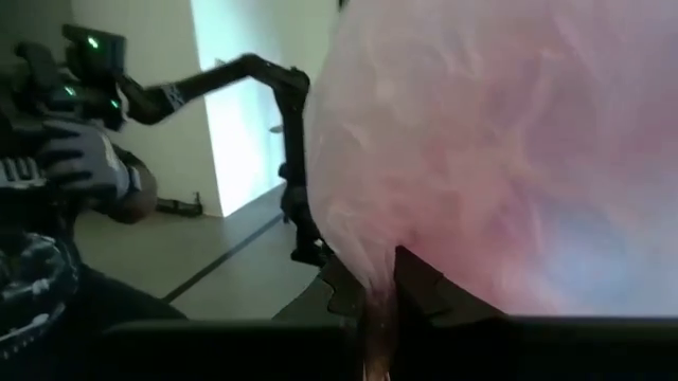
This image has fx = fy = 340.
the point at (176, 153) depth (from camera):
277 centimetres.
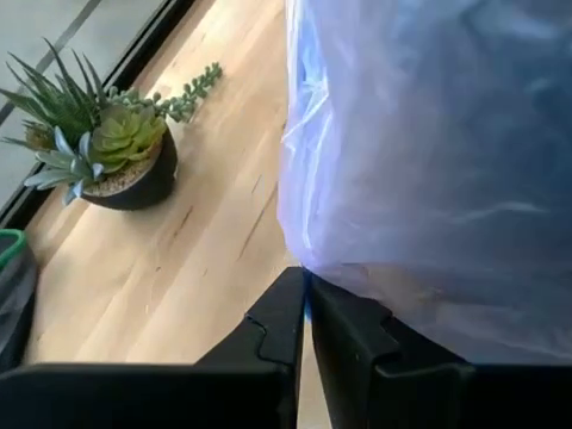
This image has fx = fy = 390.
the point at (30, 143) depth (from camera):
29 centimetres.
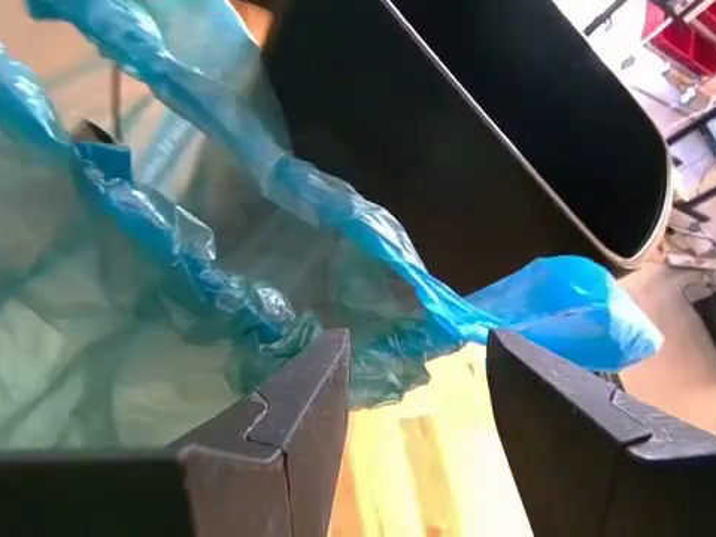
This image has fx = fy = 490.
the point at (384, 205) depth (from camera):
24 centimetres.
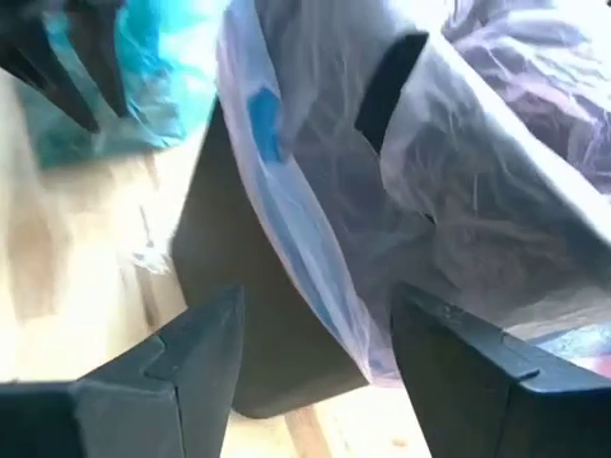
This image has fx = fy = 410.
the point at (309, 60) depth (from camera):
15 centimetres.
